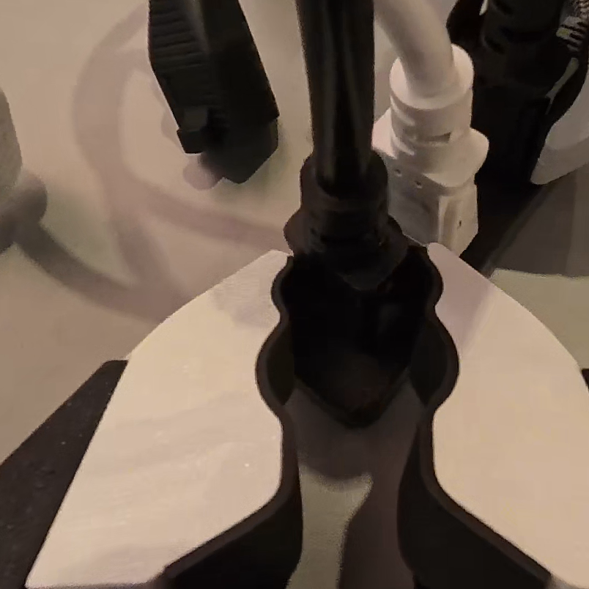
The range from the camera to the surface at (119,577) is 6.6 centimetres.
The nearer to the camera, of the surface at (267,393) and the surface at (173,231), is the surface at (267,393).
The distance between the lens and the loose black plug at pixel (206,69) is 16.3 centimetres.
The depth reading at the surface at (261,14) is 21.4 centimetres.
